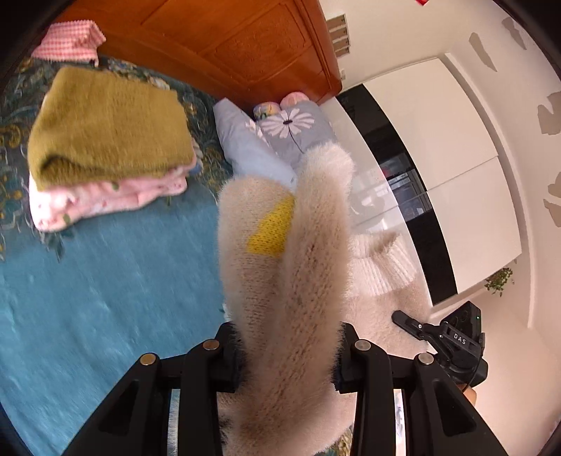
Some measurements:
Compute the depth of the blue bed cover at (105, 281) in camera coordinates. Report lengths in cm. Approximately 20.7 centimeters.
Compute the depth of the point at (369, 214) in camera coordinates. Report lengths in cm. Approximately 160.1 centimeters.
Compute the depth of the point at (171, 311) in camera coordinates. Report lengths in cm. Approximately 28.3 centimeters.
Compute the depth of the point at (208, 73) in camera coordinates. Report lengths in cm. Approximately 56.1 centimeters.
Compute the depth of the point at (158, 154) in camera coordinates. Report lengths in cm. Approximately 24.0 centimeters.
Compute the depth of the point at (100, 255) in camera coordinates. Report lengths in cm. Approximately 21.1 centimeters.
